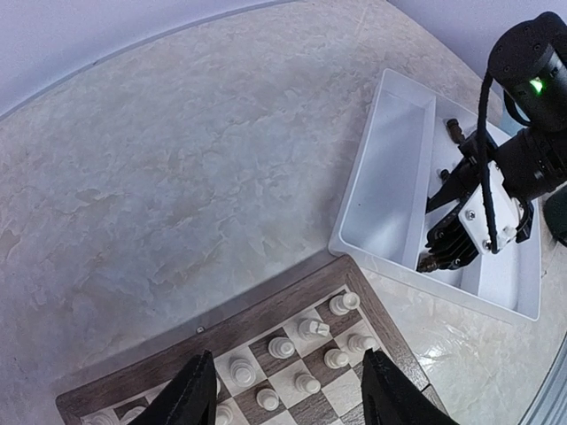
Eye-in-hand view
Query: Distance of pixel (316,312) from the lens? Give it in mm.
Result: Close to 243 mm.
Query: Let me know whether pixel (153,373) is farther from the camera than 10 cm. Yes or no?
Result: yes
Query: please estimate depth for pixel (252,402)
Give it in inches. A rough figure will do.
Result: 8 in, roughly.
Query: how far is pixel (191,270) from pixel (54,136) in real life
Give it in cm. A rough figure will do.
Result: Just about 24 cm.
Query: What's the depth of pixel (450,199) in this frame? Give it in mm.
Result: Looks like 258 mm.
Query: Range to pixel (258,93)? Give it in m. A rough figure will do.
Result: Close to 0.36 m.
